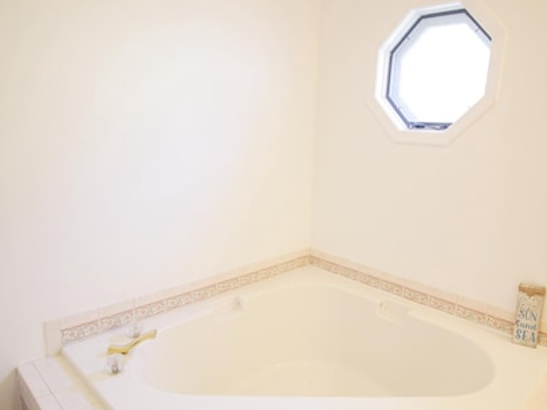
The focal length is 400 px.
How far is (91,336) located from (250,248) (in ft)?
2.75

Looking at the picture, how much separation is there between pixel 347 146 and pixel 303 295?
0.86 metres

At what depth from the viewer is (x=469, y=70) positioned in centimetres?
172

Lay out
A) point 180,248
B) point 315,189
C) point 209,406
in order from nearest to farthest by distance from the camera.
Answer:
point 209,406 → point 180,248 → point 315,189

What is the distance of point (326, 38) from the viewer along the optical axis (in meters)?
2.17

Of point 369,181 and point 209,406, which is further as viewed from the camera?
point 369,181

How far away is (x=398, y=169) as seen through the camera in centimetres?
193

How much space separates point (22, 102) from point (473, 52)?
176 centimetres

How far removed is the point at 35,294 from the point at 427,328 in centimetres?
163

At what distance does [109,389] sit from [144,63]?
1.19 meters

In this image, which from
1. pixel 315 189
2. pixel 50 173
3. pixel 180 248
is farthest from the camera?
pixel 315 189

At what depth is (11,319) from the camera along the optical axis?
1.49m

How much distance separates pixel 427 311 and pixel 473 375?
0.37m

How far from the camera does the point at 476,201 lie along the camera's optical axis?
1665 millimetres

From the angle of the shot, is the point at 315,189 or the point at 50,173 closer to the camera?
the point at 50,173

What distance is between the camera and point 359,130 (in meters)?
2.07

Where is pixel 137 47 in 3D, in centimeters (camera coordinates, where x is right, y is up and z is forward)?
(-51, 60, 161)

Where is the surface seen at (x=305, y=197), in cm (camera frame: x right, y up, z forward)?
(20, 4, 236)

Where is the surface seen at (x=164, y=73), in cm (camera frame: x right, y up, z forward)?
(-43, 53, 169)

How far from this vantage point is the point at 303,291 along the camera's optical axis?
7.16 ft

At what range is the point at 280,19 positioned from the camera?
203 centimetres

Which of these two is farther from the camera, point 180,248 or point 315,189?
point 315,189

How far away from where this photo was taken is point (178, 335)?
1761mm
